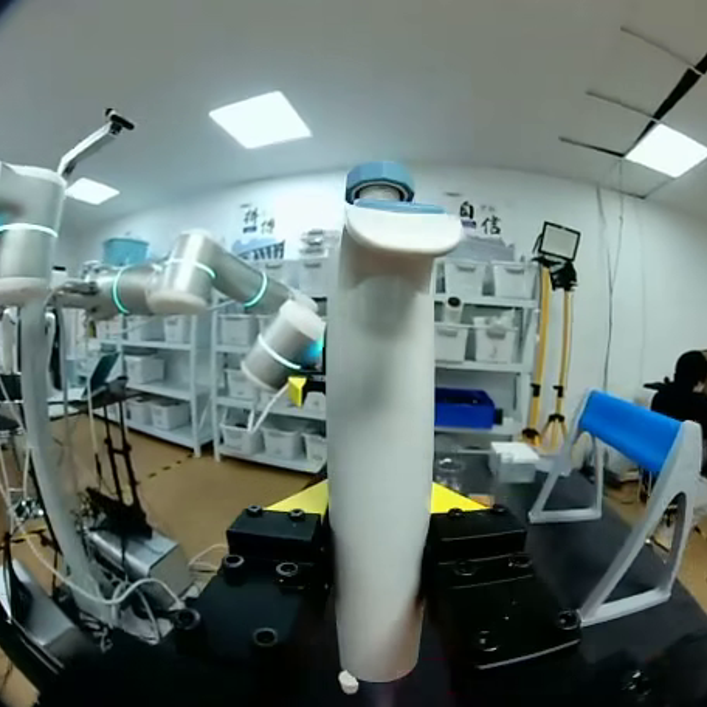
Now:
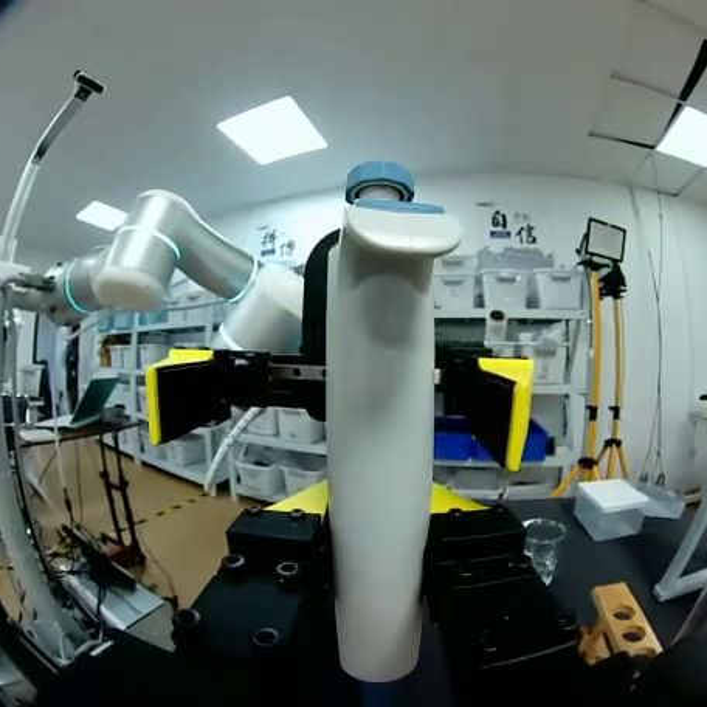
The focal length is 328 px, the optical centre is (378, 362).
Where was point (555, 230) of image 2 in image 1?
[520, 221]
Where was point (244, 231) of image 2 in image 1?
[227, 208]
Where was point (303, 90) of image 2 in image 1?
[292, 86]
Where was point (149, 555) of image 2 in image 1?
[150, 512]
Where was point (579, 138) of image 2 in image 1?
[549, 142]
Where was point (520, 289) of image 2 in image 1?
[477, 278]
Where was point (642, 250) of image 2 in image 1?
[602, 246]
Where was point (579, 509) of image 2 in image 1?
[490, 460]
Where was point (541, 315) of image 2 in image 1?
[496, 302]
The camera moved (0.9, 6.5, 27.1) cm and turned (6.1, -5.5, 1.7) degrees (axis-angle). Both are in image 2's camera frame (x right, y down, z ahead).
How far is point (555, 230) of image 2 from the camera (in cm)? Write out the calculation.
Match in image 1: (520, 221)
Lens distortion: too large to triangulate
Depth: about 210.5 cm
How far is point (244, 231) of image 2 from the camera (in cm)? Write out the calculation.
Match in image 1: (227, 208)
Lens distortion: too large to triangulate
Depth: about 284.9 cm
